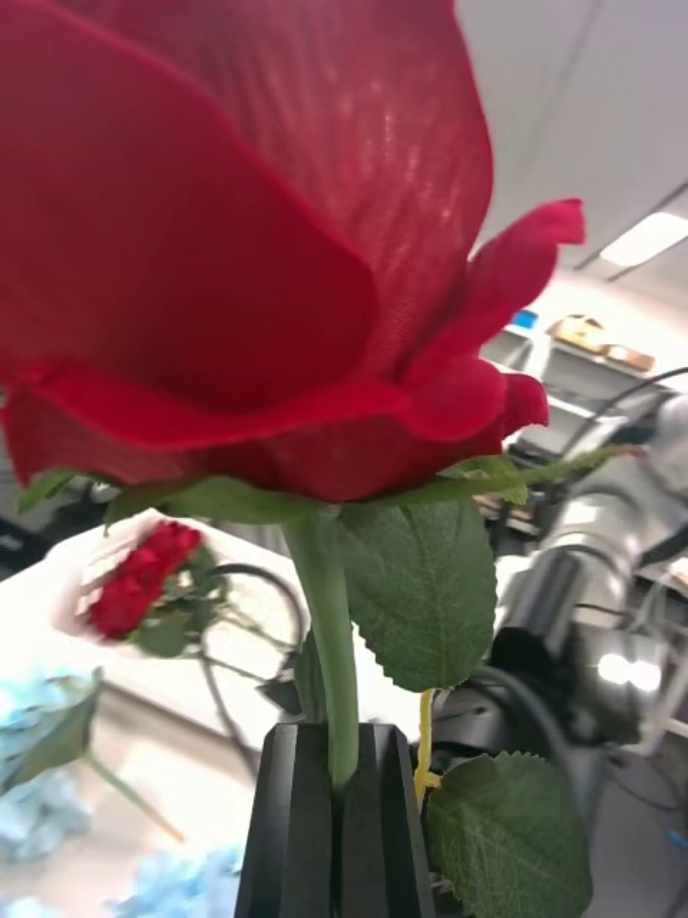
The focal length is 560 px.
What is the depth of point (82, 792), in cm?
46.6
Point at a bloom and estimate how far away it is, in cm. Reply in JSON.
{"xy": [129, 591], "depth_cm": 66.0}
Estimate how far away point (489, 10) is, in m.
2.43
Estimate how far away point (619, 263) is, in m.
4.51
